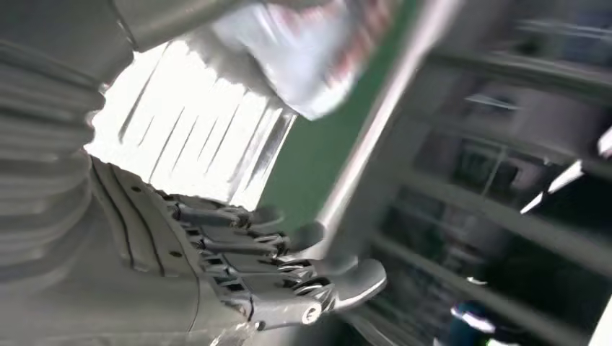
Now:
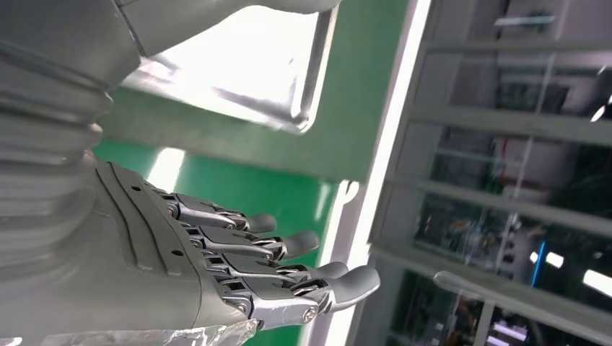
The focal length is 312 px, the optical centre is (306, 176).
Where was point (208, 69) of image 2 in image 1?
[168, 158]
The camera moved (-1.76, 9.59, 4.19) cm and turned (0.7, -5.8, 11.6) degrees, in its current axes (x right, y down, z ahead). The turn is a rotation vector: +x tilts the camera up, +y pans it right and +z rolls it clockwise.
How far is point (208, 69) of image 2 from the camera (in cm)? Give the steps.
Same point in image 1: (168, 158)
Lens distortion: small
Corrected for the turn = (168, 158) rotated by (-0.7, 5.8, -11.6) degrees = (204, 186)
Disparity in y = 186 - 69 = 117 px
Pixels from centre = 186 - 176 = 10 px
Depth = (focal length × move down - pixels from centre × move ahead) / disparity = (312 × 9.59 - 10 × 4.19) / 117 = (2992.08 - 41.9) / 117 = 2950.18 / 117 = 25.2 cm
